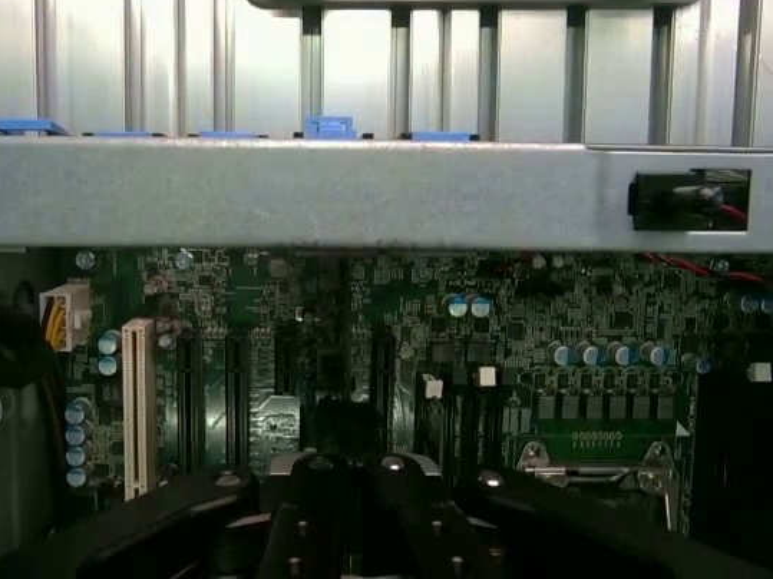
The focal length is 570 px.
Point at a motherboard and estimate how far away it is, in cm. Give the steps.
Location: (554, 367)
Endpoints: (64, 370), (698, 394)
Size in pixels = √((698 - 64)² + (394 - 370)²) = 634 px
Real size ≈ 27.4 cm
Distance = focal length · real size / size in pixels = 570 · 27.4 / 634 = 24.6 cm
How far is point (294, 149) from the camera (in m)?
0.086
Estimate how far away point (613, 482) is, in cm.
24.5
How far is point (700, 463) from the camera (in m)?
0.246
